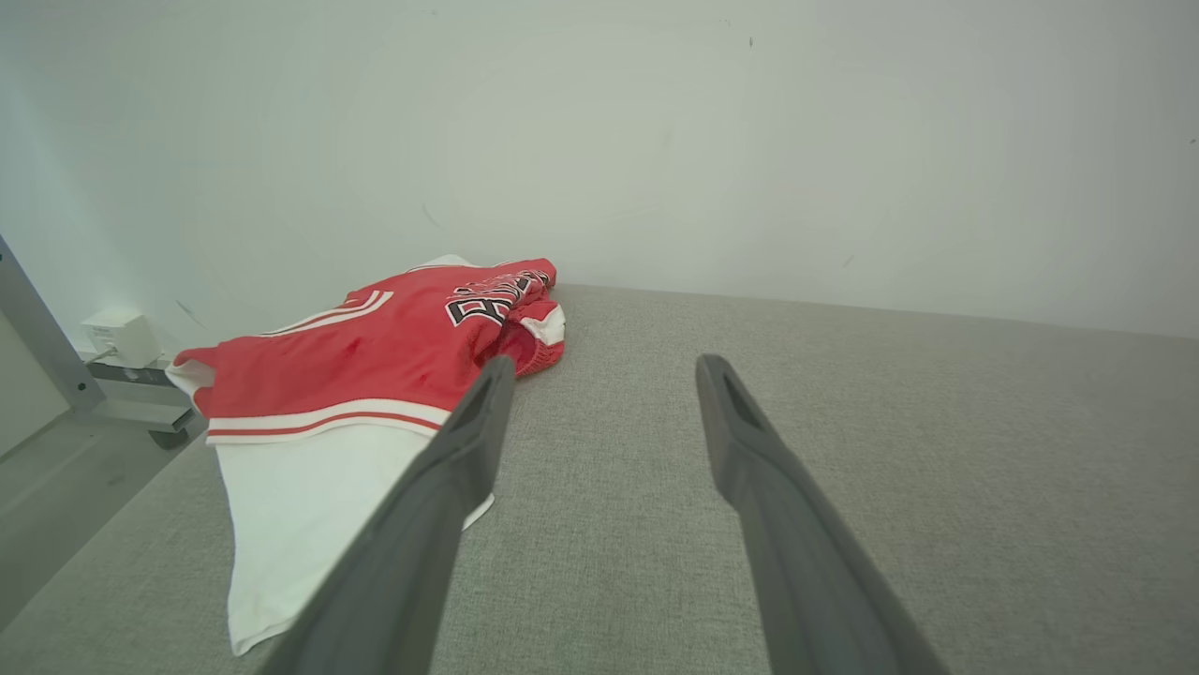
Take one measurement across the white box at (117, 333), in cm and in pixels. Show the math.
Physical size ≈ 11.6 cm
Endpoints: (105, 309), (134, 367)
Size in the image = √((134 − 105)² + (367 − 309)²) = 65 px
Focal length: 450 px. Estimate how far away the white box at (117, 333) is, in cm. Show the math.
Depth = focal length × physical size ÷ size in the image = 450 × 11.6 ÷ 65 = 80.3 cm
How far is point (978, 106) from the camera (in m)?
0.516
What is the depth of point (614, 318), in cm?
43.5
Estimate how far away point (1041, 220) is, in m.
0.572
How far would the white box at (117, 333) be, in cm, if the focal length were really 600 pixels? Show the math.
Depth = focal length × physical size ÷ size in the image = 600 × 11.6 ÷ 65 = 107.1 cm
